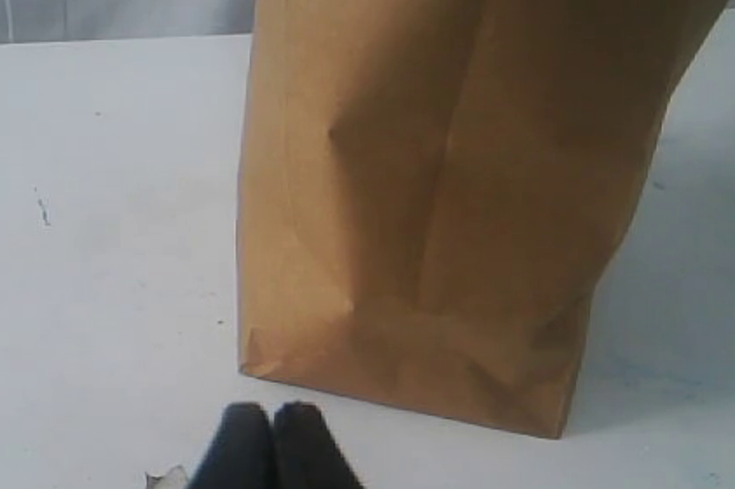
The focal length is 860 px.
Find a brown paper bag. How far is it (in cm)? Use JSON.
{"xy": [482, 27], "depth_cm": 26.5}
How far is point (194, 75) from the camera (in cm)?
70.4
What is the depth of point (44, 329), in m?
0.397
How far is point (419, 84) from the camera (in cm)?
27.7
